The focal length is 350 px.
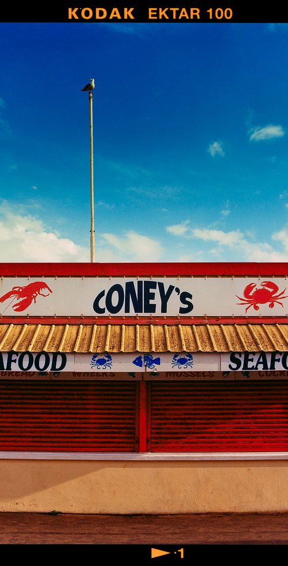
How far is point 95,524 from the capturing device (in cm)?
702

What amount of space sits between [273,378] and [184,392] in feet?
6.60

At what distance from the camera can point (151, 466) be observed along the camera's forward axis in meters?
7.40

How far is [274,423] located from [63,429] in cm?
464

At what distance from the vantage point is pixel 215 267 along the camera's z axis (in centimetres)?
807

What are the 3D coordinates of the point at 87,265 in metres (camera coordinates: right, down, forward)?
(-1.30, -0.41, 8.05)

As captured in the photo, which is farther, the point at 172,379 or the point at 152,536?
the point at 172,379

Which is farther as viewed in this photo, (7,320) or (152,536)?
(7,320)

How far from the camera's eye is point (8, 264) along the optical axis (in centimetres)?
813

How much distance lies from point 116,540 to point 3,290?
18.0 feet

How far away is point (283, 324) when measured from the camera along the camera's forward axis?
7836 millimetres

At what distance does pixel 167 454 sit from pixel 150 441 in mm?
460

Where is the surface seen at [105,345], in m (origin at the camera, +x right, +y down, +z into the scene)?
(-0.77, 1.27, 7.10)

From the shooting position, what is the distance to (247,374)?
25.4 feet

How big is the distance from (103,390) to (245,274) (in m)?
4.12

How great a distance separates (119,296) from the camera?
7.93m

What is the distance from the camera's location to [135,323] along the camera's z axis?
7746mm

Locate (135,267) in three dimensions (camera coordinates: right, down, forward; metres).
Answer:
(-0.19, -0.34, 8.04)

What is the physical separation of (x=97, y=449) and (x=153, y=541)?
6.65ft

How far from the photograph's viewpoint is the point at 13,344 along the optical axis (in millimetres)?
7188
